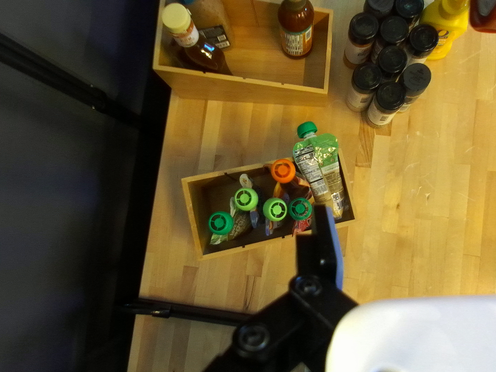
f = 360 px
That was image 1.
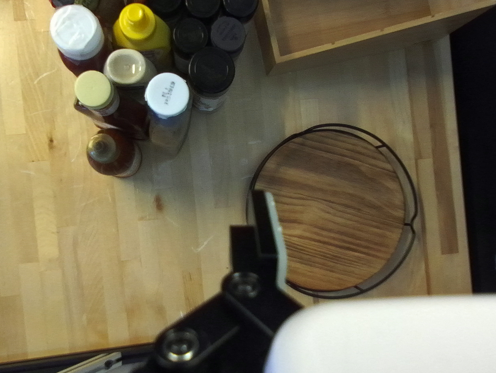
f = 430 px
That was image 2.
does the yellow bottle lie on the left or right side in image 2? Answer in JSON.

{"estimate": "left"}

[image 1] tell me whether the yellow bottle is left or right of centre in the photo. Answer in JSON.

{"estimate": "right"}

